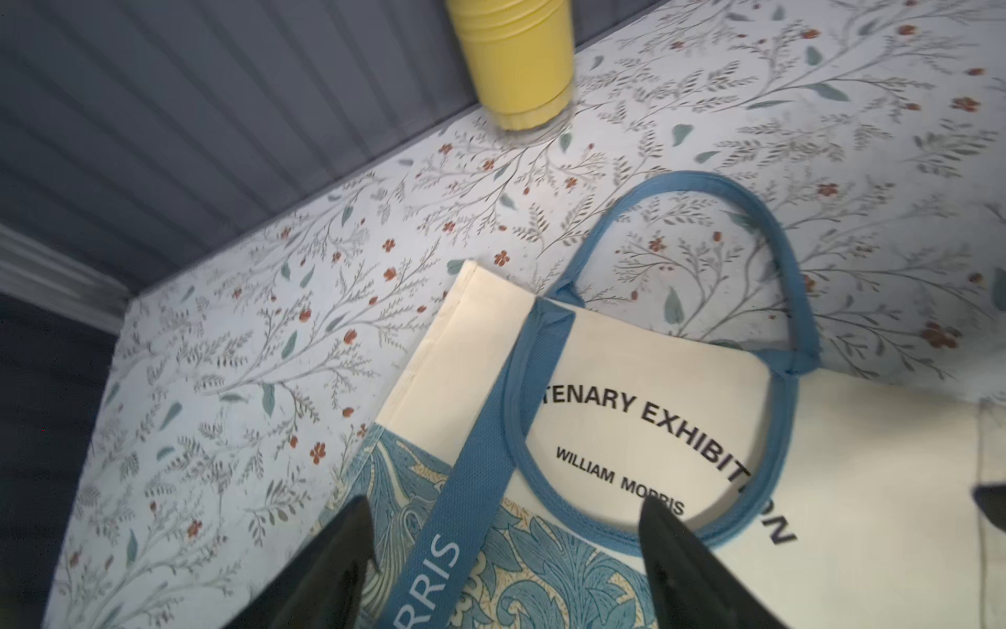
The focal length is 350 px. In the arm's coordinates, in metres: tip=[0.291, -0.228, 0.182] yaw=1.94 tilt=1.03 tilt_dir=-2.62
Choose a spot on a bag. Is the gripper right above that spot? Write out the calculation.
Bag: pixel (620, 413)
Where the gripper would land: (562, 528)
Offset right in the picture ≈ 0.046 m
Offset up in the picture ≈ 0.066 m
Picture right, in the arm's axes = (cos(yaw), sin(yaw)) = (cos(1.94), sin(1.94)) = (-0.361, 0.933)
Picture up, in the arm's axes = (-sin(yaw), cos(yaw)) = (-0.933, -0.361)
Move = offset right · picture right + offset up · picture up = 0.046 · (-0.361, 0.933) + 0.066 · (-0.933, -0.361) = (-0.078, 0.019) m
Goal = tip + move = (0.291, -0.228) + (-0.078, 0.019) = (0.213, -0.209) m
Length of the move = √((-0.078)² + 0.019²) = 0.080 m
Lined up (within 0.02 m)? 0.080 ≥ 0.02, so no
